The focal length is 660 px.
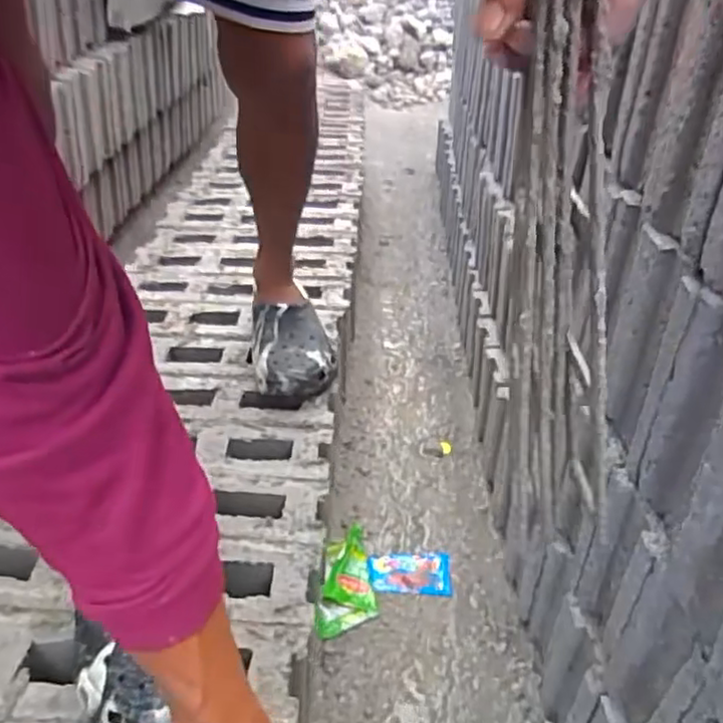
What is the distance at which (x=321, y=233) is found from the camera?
135.8 cm

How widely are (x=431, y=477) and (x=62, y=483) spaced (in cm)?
93.0

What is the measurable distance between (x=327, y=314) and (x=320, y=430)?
27.3 cm

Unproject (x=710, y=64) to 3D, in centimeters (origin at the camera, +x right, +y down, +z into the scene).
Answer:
(25.0, -21.3, 47.4)

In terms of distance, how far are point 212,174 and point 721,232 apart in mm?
1400

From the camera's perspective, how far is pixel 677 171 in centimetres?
51.5

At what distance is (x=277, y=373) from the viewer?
2.865 feet

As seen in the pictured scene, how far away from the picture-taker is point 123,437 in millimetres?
290

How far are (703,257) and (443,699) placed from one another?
24.76 inches

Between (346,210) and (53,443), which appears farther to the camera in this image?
(346,210)

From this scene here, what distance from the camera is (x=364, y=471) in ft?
3.804

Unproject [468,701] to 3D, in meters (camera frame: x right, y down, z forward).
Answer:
(0.134, 0.426, 0.828)

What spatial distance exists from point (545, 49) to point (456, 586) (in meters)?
0.819

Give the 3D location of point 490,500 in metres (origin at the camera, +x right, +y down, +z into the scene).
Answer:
(0.218, 0.235, 1.118)

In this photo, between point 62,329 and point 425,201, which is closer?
point 62,329

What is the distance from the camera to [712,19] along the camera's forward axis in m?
0.459

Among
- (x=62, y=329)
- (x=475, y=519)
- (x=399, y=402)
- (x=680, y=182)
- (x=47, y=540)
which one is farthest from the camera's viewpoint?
(x=399, y=402)

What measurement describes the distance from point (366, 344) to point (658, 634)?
39.73 inches

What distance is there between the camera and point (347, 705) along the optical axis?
811 millimetres

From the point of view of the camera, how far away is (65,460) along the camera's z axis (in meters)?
0.275

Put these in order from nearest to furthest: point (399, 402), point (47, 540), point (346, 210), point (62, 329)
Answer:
point (62, 329) → point (47, 540) → point (399, 402) → point (346, 210)

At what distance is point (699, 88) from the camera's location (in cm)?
48.2

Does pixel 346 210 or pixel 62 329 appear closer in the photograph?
pixel 62 329
